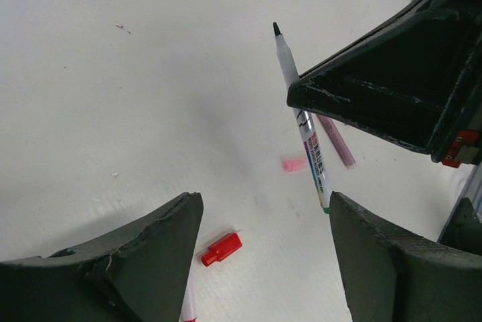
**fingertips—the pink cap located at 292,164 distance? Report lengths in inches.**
6.3 inches.

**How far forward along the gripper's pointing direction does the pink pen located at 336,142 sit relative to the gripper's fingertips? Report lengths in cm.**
16.2 centimeters.

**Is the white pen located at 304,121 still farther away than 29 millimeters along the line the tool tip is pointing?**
Yes.

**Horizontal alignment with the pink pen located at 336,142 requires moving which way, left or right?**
Right.

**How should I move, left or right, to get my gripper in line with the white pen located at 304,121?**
Right.

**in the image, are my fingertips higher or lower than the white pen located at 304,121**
Lower.

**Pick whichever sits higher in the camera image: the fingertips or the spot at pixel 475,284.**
The fingertips.

